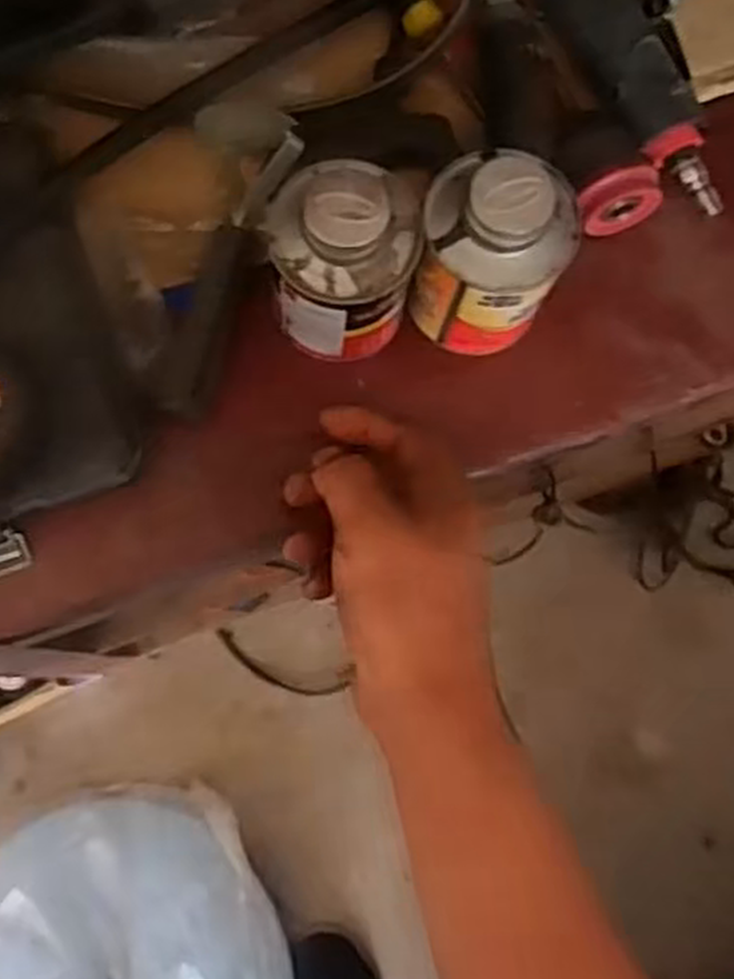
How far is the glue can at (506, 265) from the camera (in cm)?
44.3
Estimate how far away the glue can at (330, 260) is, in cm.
44.2
